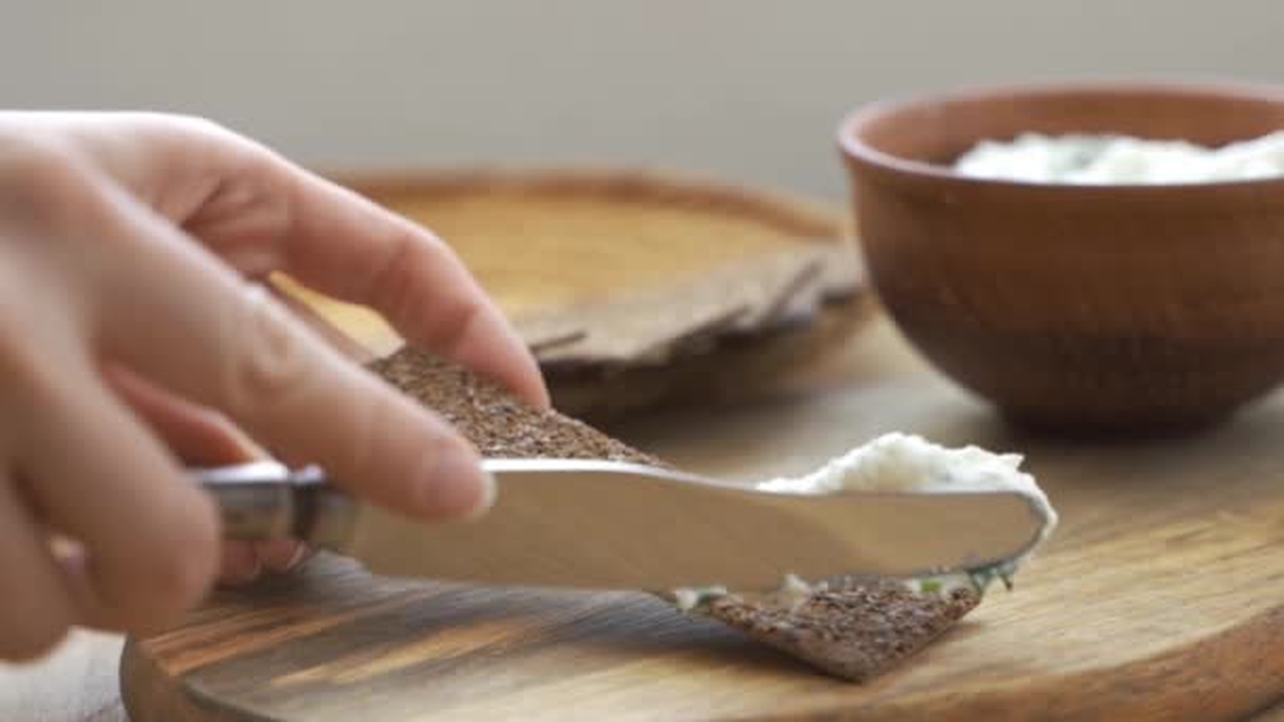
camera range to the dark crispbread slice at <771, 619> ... 487 millimetres
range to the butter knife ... 470 millimetres
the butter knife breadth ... 20 millimetres
